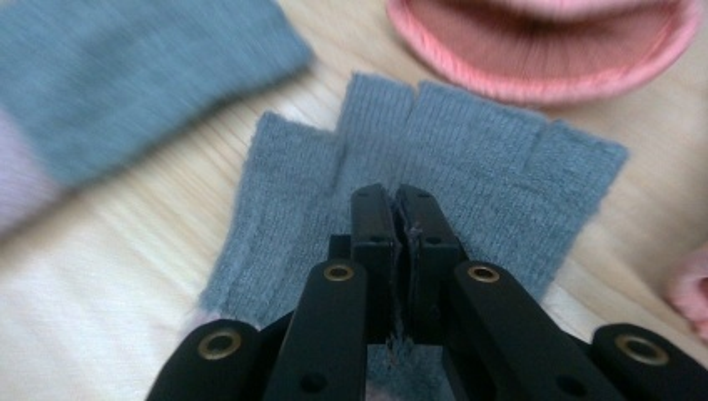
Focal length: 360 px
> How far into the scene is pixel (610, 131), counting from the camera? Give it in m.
That's 0.151 metres.
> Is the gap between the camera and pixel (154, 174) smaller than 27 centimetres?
yes
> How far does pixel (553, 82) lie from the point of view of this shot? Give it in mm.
That's 135 millimetres.
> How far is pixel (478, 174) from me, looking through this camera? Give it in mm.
Around 98 millimetres.
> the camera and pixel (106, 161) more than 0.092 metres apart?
yes
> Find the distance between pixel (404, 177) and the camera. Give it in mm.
102 millimetres from the camera.
